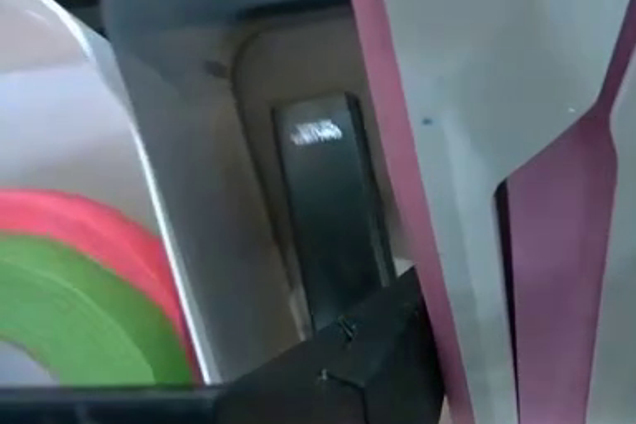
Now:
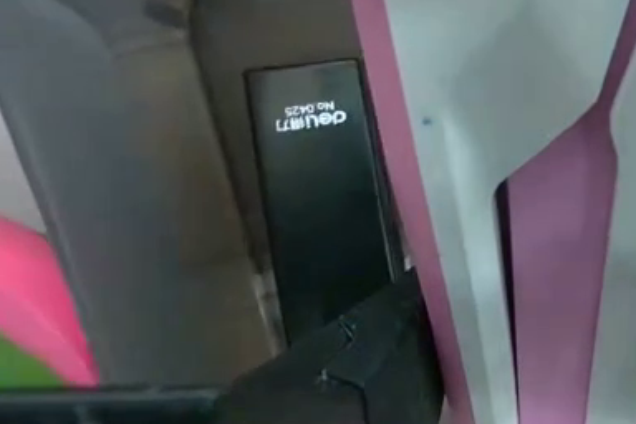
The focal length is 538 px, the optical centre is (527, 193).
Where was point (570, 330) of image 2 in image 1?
moved
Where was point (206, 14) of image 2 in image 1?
[244, 68]
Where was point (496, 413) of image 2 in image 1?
moved
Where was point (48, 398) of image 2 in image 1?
on the gripper
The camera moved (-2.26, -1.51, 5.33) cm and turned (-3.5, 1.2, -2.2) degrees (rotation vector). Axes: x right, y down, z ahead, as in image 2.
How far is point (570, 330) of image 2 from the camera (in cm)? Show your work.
Same point in image 1: it moved, so can't triangulate
Estimated depth ~ 7.2 cm
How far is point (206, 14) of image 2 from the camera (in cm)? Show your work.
Same point in image 1: (244, 68)
Lens distortion: small
Corrected for the turn = (244, 68) rotated by (3.5, -1.2, 2.2) degrees = (230, 20)
Parallax in x = 230 - 206 = 24 px
Pixels from centre = 230 - 527 = -297 px
Depth = (focal length * move right - pixels from centre * move ahead) / parallax = (538 * (-2.26) - (-297) * 5.33) / 24 = (-1215.88 - (-1583.01)) / 24 = 367.13 / 24 = 15.3 cm
